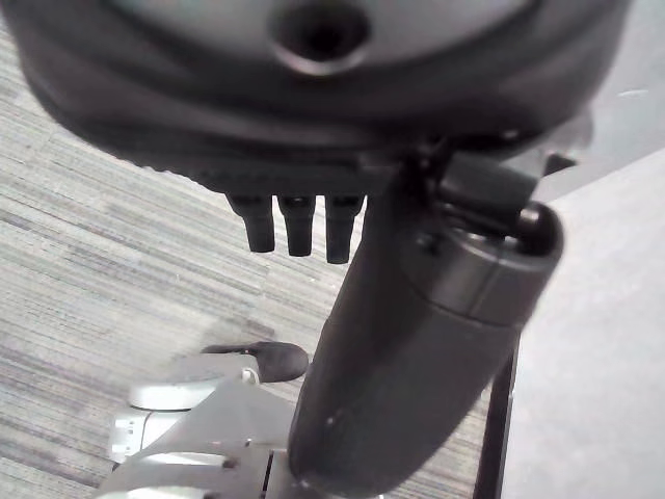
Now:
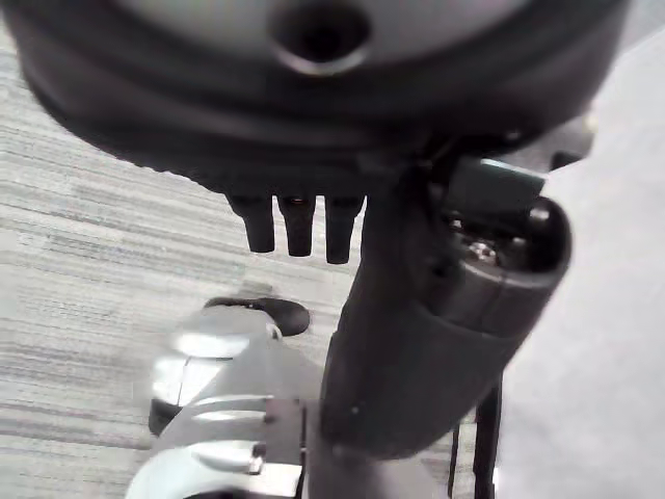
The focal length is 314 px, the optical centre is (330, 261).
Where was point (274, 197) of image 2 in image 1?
on the gripper
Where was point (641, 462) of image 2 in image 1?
out of view
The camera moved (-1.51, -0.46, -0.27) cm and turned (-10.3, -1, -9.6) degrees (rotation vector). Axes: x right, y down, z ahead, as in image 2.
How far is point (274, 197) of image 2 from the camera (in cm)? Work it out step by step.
Same point in image 1: it moves with the camera, so can't triangulate
Depth by eye ≈ 6.8 cm
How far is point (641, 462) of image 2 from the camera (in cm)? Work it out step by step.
Same point in image 1: out of view, so can't triangulate
Depth by eye ≈ 48.9 cm
